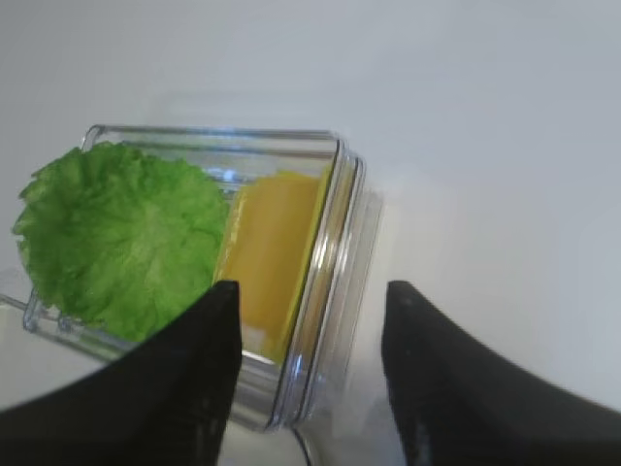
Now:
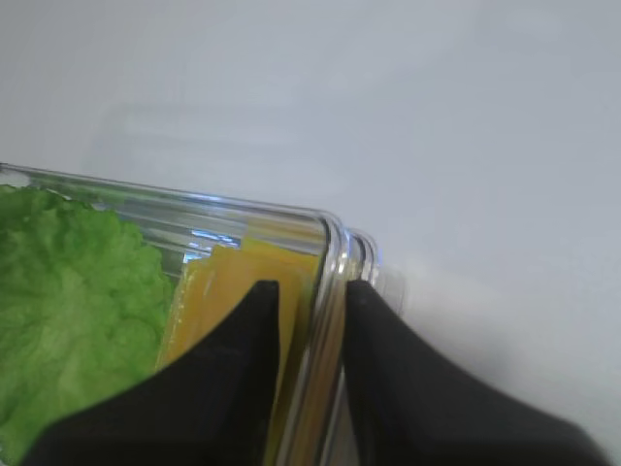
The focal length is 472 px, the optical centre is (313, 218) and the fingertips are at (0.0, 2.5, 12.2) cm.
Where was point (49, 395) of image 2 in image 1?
[138, 286]
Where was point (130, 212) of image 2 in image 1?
[195, 159]
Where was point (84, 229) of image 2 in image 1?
[160, 175]
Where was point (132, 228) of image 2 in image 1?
[196, 171]
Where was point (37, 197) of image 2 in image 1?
[127, 151]
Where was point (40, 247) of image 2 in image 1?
[129, 187]
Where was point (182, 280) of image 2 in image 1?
[236, 200]
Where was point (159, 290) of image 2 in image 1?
[218, 210]
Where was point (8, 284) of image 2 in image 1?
[107, 212]
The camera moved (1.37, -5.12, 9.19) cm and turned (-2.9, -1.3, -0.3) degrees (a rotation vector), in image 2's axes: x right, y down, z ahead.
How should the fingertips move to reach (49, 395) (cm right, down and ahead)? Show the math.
Same point in image 1: (138, 286)
Lens distortion: small
With the camera's turn undone = (138, 286) rotated by (2.9, 1.3, 0.3) degrees = (151, 260)
Parallax in y = 260 - 395 = -135 px
Pixels from centre = 260 - 218 = 42 px
Depth = (focal length * move down - pixels from centre * move ahead) / parallax = (472 * (-5.12) - 42 * 9.19) / (-135) = (-2416.64 - 385.98) / (-135) = -2802.62 / (-135) = 20.8 cm
Right of the camera ≈ -11.5 cm
Down from the camera ≈ 7.7 cm
From the fingertips = (right, down, depth) - fingertips = (-11.5, 7.7, 20.8) - (0.0, 2.5, 12.2) = (-11.5, 5.2, 8.6) cm
Would the fingertips close on that exact spot? no
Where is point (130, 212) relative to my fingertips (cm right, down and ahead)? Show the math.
Same point in image 1: (195, 159)
Lens distortion: small
With the camera's turn undone = (195, 159) rotated by (2.9, 1.3, 0.3) degrees = (206, 134)
Parallax in y = 134 - 212 = -78 px
Pixels from centre = 134 - 218 = -84 px
Depth = (focal length * move down - pixels from centre * move ahead) / parallax = (472 * (-5.12) - (-84) * 9.19) / (-78) = (-2416.64 - (-771.96)) / (-78) = -1644.68 / (-78) = 21.1 cm
Right of the camera = (x - centre x) * depth / focal length = (130 - 313) * 21.1 / 472 = -8.2 cm
Down from the camera = (y - centre y) * depth / focal length = (212 - 218) * 21.1 / 472 = -0.3 cm
From the fingertips = (right, down, depth) - fingertips = (-8.2, -0.3, 21.1) - (0.0, 2.5, 12.2) = (-8.2, -2.8, 8.9) cm
Would the fingertips close on that exact spot? no
